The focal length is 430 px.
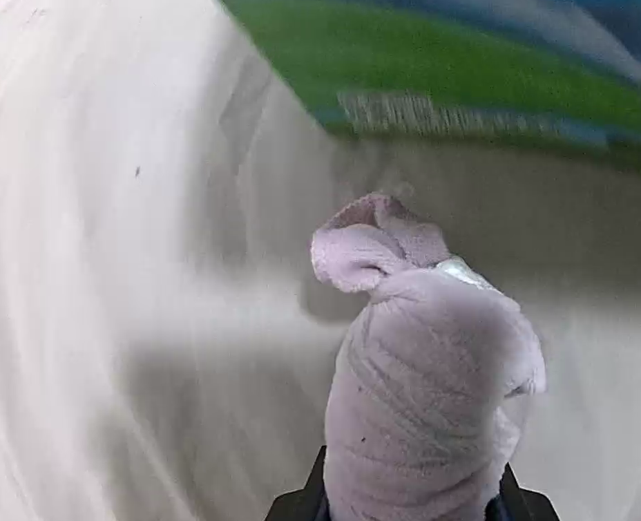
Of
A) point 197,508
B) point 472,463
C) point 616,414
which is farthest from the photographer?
point 197,508

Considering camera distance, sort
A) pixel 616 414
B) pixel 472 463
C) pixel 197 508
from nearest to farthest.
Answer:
1. pixel 472 463
2. pixel 616 414
3. pixel 197 508

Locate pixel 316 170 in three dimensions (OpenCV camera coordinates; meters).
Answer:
(-0.002, -0.033, 0.154)

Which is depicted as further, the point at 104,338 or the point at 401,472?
the point at 104,338

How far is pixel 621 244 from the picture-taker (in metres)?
0.120

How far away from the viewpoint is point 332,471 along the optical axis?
0.079m

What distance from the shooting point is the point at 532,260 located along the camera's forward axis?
0.128 metres

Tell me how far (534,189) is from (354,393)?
0.099 metres

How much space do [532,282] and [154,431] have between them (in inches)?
6.26

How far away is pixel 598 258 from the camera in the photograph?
0.399ft

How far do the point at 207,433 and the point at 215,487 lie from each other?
0.074 ft

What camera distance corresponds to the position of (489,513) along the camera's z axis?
0.251ft

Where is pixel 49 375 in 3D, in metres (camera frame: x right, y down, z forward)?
(-0.145, 0.049, 0.184)

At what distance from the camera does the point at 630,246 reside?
0.119 m

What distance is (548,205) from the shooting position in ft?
0.423

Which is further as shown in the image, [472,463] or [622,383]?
[622,383]

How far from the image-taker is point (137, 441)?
0.163 metres

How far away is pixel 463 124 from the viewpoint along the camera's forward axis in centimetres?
13.1

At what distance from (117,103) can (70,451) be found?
0.571 ft

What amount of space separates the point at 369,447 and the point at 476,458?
0.071 feet

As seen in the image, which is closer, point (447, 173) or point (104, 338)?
point (447, 173)

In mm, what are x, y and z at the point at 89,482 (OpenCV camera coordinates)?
(-123, 100, 170)

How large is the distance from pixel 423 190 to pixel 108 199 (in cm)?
14.2
